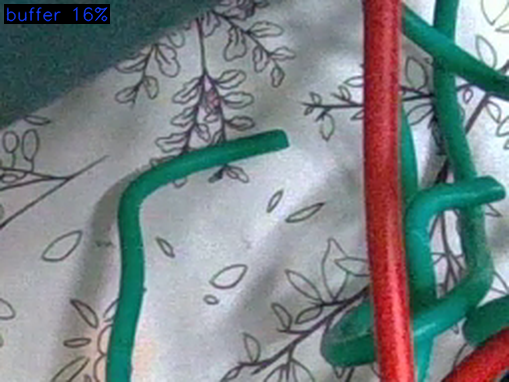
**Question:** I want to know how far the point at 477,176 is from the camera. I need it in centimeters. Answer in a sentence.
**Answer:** The range from the camera to the point at 477,176 is 11.4cm.

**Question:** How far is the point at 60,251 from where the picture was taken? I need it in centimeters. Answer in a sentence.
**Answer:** As far as I can tell, the point at 60,251 is 10.6cm from the camera.

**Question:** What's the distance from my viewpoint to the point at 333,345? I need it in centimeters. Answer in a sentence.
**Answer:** The camera sees the point at 333,345 at a depth of 10.0cm.

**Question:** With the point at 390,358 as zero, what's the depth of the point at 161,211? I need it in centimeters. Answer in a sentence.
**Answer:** Behind the point at 390,358, at a greater camera distance, sits the point at 161,211, by 3.5cm.

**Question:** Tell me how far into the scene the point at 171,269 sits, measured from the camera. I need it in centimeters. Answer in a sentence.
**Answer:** The camera sees the point at 171,269 at a depth of 10.6cm.

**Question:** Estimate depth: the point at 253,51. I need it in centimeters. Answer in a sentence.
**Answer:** The camera sees the point at 253,51 at a depth of 12.0cm.

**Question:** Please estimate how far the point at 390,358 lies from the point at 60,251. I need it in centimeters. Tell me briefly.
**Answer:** Straight-line distance, the point at 390,358 to the point at 60,251: 5.1cm.

